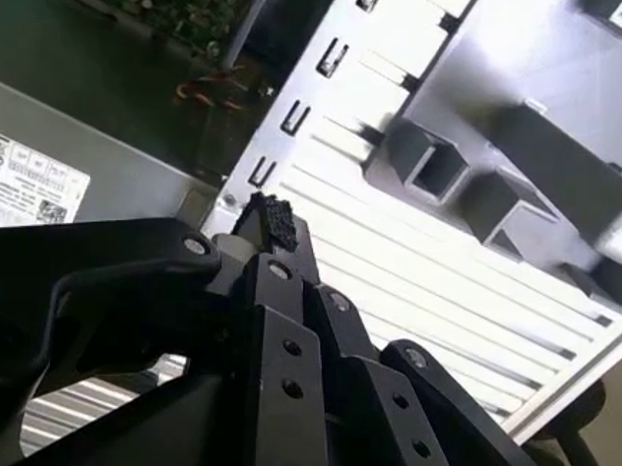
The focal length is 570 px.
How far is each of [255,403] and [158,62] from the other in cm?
26.5

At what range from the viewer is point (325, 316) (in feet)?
0.378

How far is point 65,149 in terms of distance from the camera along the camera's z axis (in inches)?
7.89

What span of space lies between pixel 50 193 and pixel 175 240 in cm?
12.7

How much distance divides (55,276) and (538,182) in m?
0.294

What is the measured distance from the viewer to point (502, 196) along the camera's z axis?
1.220ft

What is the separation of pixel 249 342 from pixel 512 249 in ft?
1.077

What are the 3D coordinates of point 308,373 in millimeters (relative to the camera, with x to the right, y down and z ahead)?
(-1, 22, 87)

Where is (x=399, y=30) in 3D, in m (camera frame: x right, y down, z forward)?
(0.051, -0.119, 0.343)

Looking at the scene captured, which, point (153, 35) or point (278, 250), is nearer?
point (278, 250)

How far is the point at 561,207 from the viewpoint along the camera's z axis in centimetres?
29.5

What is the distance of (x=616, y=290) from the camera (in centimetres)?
41.8

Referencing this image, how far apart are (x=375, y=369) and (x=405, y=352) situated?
0.020m

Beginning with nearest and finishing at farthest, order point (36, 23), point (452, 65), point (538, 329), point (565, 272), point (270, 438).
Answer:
point (270, 438), point (36, 23), point (452, 65), point (565, 272), point (538, 329)

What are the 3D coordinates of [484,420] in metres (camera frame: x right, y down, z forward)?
(0.031, 0.034, 0.105)

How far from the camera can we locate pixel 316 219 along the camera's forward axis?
40.1 cm

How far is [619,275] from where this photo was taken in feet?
1.380

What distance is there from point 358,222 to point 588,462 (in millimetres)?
1489

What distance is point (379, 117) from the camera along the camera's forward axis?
369mm

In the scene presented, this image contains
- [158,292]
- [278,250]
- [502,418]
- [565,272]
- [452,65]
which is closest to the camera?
[158,292]

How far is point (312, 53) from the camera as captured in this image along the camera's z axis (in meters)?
0.178

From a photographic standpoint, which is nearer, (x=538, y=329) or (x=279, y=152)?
(x=279, y=152)
